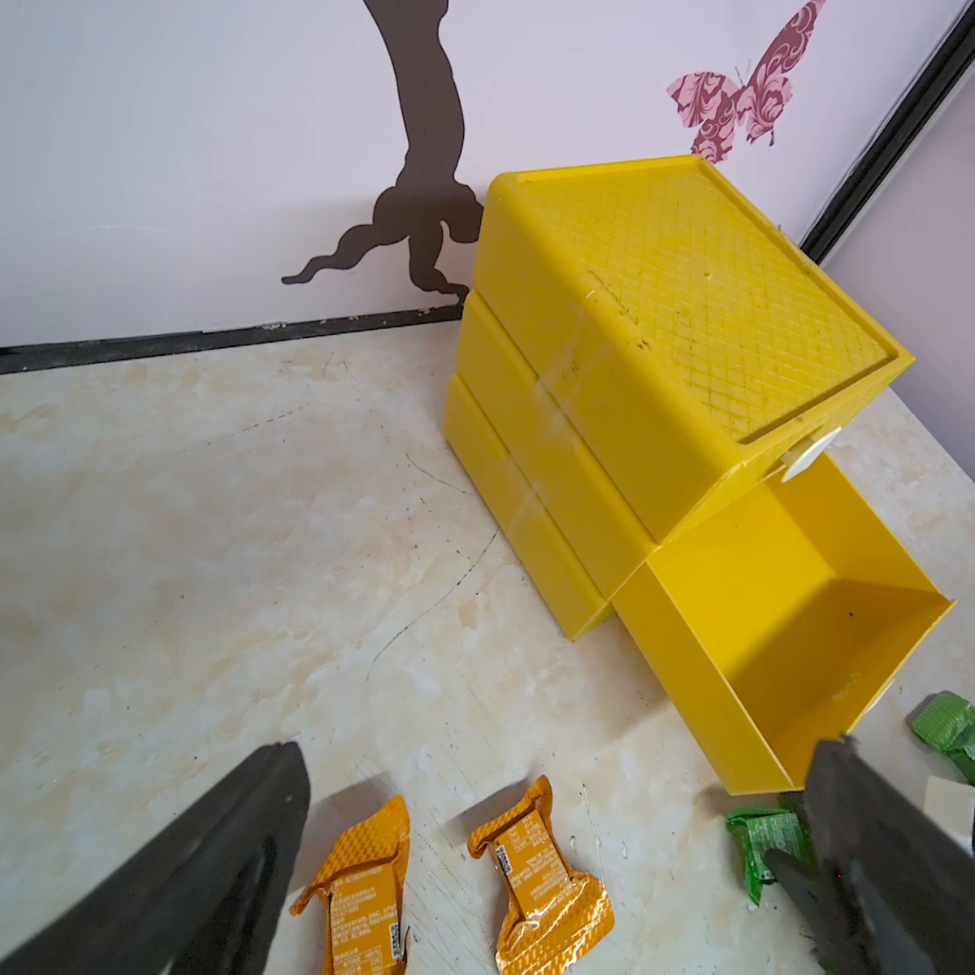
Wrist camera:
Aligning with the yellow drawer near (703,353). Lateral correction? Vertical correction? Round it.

8 cm right, then 1 cm up

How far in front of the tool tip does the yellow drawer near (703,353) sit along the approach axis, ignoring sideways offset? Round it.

around 21 cm

